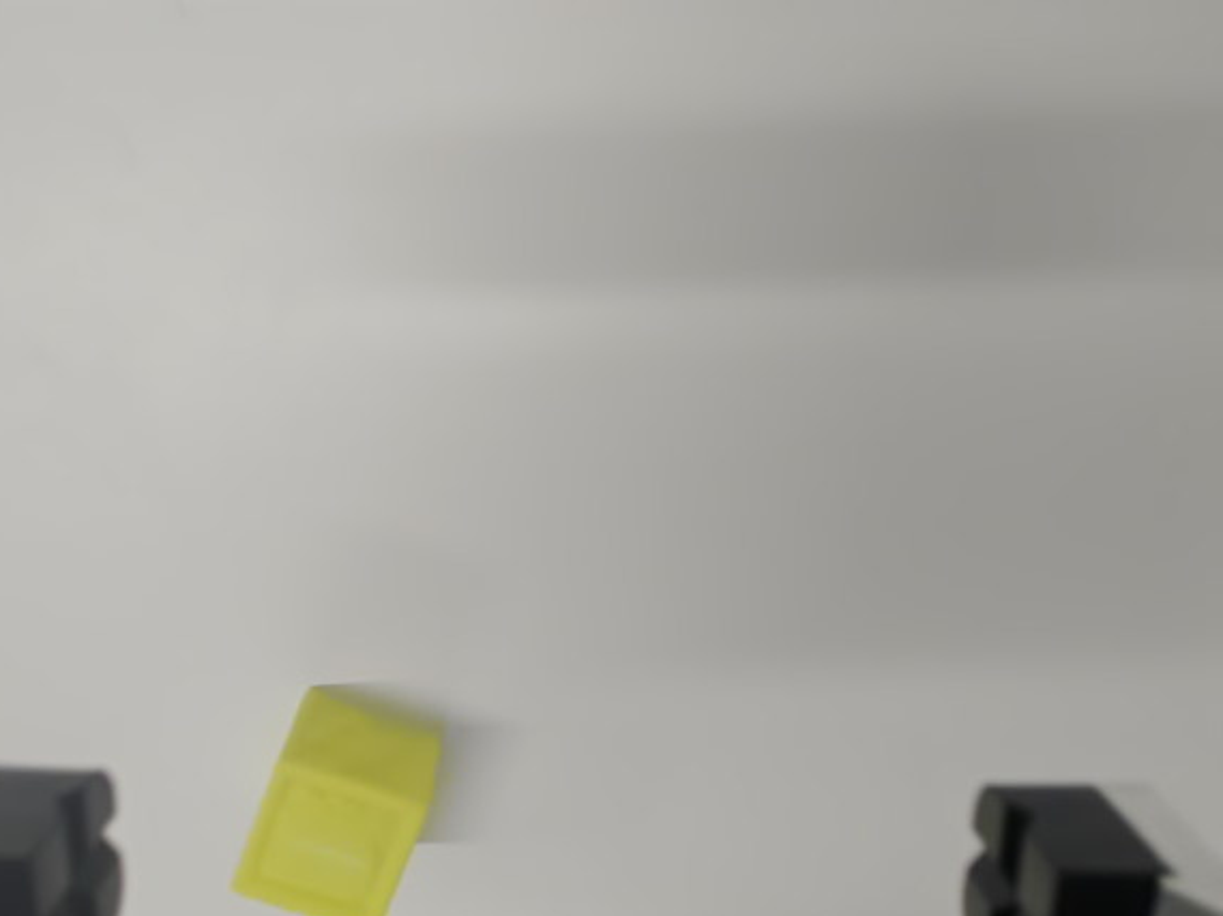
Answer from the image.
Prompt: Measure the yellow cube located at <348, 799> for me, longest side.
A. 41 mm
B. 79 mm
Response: B. 79 mm

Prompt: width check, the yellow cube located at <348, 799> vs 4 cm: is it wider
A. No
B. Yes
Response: B. Yes

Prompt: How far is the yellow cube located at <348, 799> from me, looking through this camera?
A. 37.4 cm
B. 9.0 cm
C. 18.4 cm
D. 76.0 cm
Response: A. 37.4 cm

